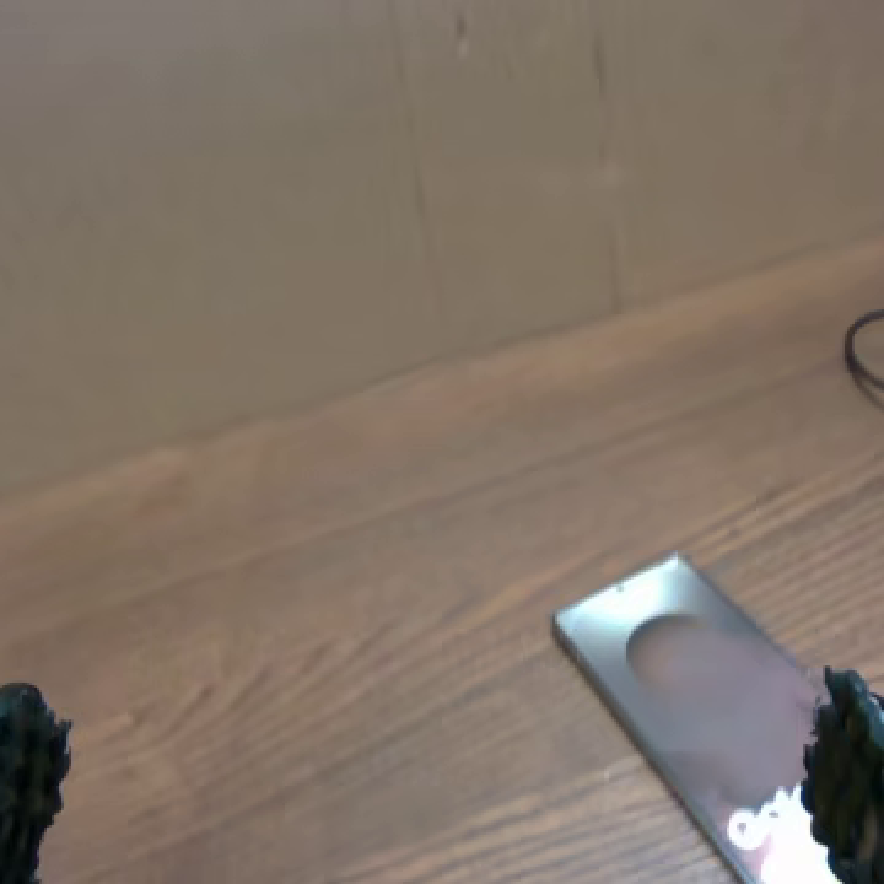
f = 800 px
Right now, the phone is 27.8 cm from the gripper tips.
